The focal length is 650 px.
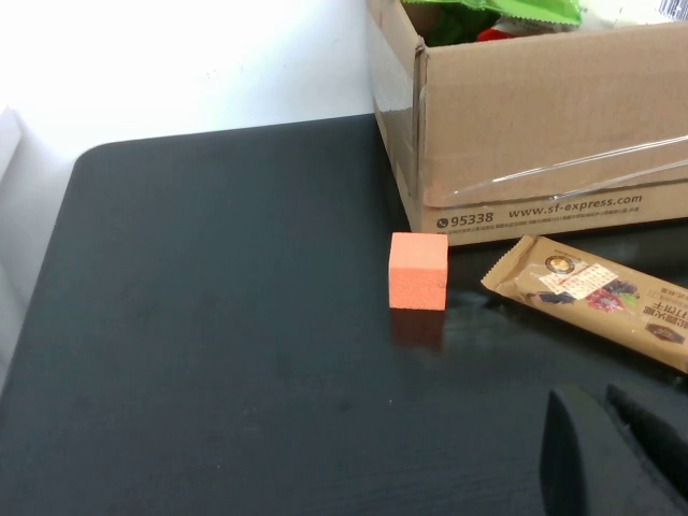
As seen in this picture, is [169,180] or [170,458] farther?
[169,180]

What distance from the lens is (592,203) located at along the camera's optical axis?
0.438 meters

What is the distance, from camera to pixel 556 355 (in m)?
0.379

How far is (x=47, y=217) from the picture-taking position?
643mm

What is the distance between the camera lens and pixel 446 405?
35.6 centimetres

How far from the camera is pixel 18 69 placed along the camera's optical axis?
550 millimetres

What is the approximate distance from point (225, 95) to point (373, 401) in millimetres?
347

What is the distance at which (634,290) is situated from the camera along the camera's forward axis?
1.284 feet

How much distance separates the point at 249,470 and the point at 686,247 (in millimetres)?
323

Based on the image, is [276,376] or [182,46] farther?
[182,46]

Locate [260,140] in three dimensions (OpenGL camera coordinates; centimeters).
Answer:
(-7.1, 11.3, -57.8)

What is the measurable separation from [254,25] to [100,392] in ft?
1.101

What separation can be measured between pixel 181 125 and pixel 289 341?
0.293m

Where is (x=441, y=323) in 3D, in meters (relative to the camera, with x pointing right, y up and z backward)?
(0.063, -0.035, -0.402)

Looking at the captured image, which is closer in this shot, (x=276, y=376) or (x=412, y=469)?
(x=412, y=469)

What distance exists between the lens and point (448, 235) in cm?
44.3

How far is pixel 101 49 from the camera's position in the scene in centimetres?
54.8

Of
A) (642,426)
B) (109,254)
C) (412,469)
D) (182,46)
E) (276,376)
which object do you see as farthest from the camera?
(182,46)

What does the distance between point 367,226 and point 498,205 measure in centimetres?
9.9

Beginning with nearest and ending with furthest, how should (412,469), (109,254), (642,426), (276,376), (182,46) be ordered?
(642,426) → (412,469) → (276,376) → (109,254) → (182,46)

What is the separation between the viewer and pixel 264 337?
400mm

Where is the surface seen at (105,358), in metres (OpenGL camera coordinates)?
(-0.141, -0.055, -0.394)

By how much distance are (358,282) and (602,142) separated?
175 millimetres
